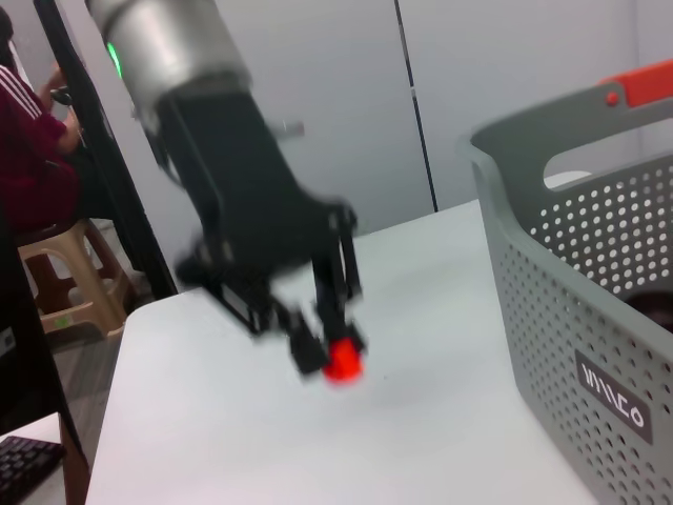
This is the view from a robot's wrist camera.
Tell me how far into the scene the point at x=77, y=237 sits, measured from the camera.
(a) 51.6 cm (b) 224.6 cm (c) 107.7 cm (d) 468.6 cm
b
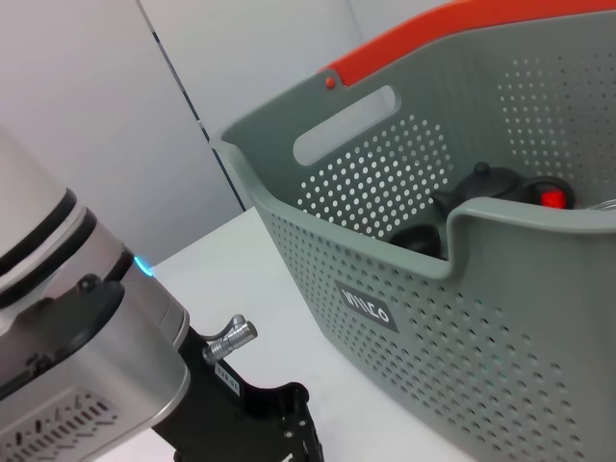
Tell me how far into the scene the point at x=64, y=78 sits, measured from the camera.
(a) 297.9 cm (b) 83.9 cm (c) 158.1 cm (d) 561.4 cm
b
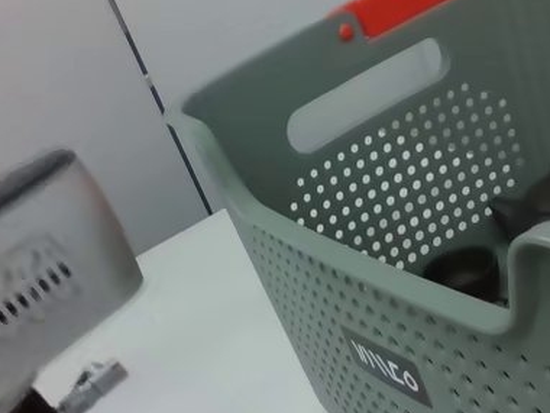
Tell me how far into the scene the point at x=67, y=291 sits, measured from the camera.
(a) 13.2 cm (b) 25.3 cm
b
